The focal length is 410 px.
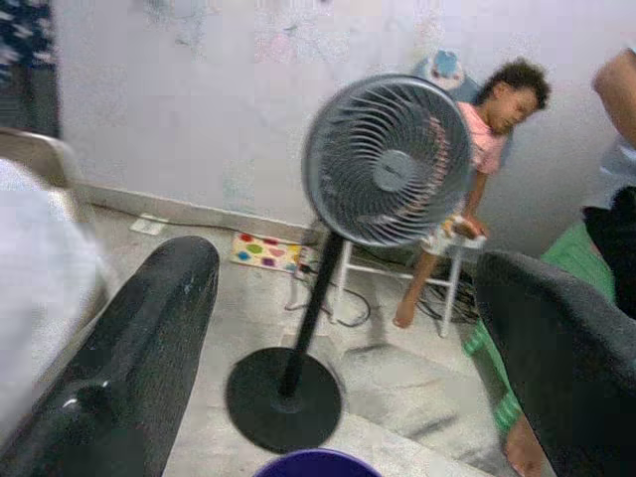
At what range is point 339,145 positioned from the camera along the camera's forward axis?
0.579 metres

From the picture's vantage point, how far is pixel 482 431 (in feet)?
3.524

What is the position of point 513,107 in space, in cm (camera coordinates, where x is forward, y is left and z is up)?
(118.1, -56.4, 38.9)

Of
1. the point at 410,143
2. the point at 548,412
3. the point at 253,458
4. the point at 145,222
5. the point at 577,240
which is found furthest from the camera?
the point at 145,222

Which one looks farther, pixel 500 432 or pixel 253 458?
pixel 500 432

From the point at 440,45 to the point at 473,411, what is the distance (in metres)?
1.114

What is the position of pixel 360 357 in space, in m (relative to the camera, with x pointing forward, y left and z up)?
(1.168, -0.113, -0.338)

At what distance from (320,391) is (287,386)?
0.105 m

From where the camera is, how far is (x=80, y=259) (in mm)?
274

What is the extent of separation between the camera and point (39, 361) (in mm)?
236

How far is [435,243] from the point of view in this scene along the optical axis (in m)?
1.071

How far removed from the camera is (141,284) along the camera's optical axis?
0.072 m

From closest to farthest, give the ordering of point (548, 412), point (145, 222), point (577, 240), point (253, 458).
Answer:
point (548, 412) < point (253, 458) < point (577, 240) < point (145, 222)

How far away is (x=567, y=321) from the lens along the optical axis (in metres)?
0.068

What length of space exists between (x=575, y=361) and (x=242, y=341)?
1094 mm

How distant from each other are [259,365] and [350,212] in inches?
22.67

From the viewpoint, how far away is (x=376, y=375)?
1.130m

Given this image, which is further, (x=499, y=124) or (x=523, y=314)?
(x=499, y=124)

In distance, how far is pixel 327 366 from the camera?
3.632ft

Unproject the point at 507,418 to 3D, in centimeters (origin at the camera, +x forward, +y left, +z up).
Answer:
(108.4, -50.1, -48.1)

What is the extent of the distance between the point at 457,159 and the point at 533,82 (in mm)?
771

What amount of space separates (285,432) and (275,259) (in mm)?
643

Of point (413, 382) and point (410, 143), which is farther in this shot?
point (413, 382)
